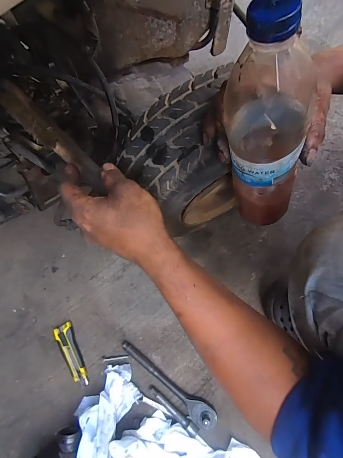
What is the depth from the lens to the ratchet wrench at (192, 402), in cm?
55.6
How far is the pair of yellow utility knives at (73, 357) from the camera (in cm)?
59.2
